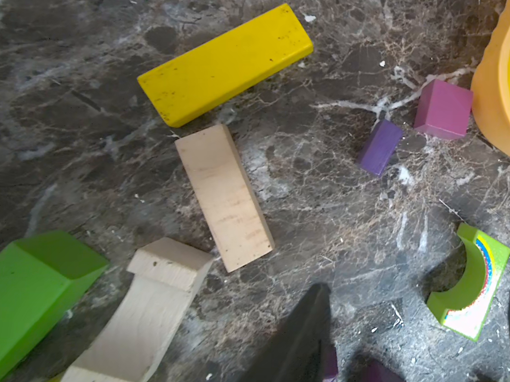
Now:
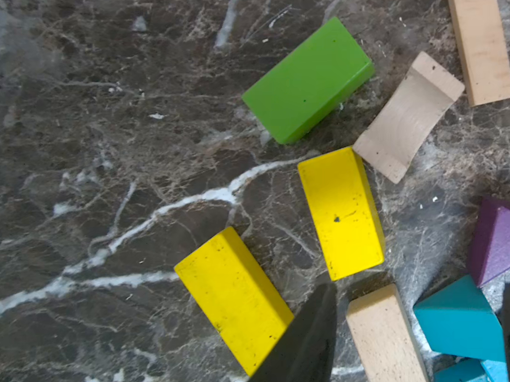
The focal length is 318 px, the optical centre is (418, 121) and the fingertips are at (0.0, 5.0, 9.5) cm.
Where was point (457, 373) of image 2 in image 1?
out of view
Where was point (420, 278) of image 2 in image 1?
out of view
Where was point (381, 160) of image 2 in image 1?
out of view
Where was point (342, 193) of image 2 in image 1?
out of view
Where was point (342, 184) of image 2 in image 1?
out of view
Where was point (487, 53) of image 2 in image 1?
[233, 216]
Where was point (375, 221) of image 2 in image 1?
out of view
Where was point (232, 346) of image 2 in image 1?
out of view
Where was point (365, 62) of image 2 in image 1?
[63, 283]
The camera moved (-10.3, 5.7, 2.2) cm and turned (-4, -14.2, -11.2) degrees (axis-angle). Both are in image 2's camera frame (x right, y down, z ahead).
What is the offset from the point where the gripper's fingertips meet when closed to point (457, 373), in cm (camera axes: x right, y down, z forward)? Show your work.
Match in image 1: out of view, so can't triangulate
Depth by eye: about 18.2 cm
Right of the camera: about 2.3 cm
Down from the camera: about 13.6 cm
Offset = (right, down, depth) - fingertips = (2.3, 13.6, 18.2) - (0.0, 5.0, 9.5) = (2.3, 8.6, 8.7) cm
Between the fingers? no
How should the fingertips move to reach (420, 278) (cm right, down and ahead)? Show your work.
Match in image 1: out of view, so can't triangulate
Depth by eye: about 19.0 cm
Right of the camera: about 0.1 cm
Down from the camera: about 8.8 cm
Offset = (right, down, depth) - fingertips = (0.1, 8.8, 19.0) - (0.0, 5.0, 9.5) = (0.1, 3.8, 9.5) cm
Between the fingers? no
